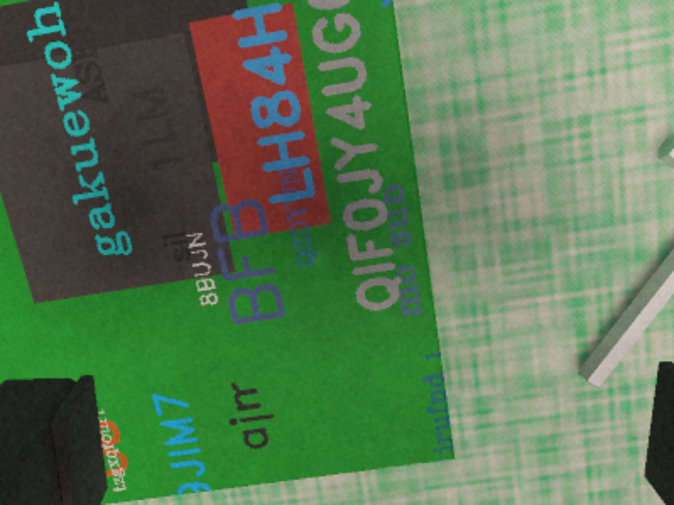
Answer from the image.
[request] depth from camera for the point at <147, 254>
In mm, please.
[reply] 207 mm.
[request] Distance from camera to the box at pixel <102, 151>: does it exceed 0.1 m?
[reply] Yes.
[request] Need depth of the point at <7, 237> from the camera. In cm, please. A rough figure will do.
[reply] 21 cm.
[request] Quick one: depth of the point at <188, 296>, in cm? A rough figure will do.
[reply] 21 cm.
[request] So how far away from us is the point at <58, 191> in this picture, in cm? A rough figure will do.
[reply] 20 cm.
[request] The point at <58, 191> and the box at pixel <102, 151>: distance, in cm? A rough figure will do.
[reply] 2 cm.
